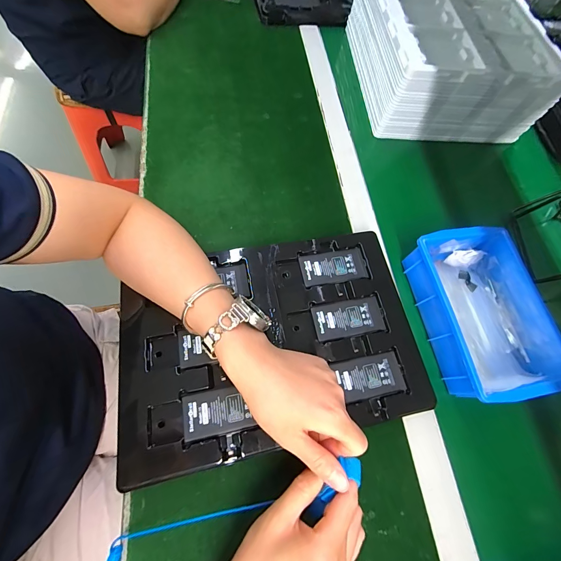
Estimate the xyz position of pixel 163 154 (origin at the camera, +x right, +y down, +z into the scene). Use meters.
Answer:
(-0.180, -0.195, 0.454)

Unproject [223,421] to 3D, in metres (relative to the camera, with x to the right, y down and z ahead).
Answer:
(-0.058, 0.142, 0.315)

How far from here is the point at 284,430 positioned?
258 millimetres

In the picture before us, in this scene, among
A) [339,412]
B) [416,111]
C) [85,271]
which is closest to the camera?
[339,412]

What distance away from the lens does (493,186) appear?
0.523 meters

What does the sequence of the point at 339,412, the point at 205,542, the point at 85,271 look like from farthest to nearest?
the point at 85,271, the point at 205,542, the point at 339,412

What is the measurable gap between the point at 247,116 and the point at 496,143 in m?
0.464

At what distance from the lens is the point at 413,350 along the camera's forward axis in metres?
0.359

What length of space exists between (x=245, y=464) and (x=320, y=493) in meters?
0.091

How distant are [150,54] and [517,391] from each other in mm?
757

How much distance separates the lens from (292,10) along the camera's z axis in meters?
0.605

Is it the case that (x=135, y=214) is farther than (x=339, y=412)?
Yes

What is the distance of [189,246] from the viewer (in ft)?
1.074

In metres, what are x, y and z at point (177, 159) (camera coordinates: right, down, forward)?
(-0.159, -0.187, 0.456)

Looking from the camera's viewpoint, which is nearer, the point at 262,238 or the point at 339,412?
the point at 339,412

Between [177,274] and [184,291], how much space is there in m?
0.019

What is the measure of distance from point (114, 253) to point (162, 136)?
25.6 centimetres

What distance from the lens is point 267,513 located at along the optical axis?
0.853 feet

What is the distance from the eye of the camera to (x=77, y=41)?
66.2 cm

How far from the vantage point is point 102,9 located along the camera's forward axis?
49.9cm

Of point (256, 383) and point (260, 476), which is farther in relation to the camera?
point (260, 476)

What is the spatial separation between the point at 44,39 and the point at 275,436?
3.098ft

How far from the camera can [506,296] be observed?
414 mm
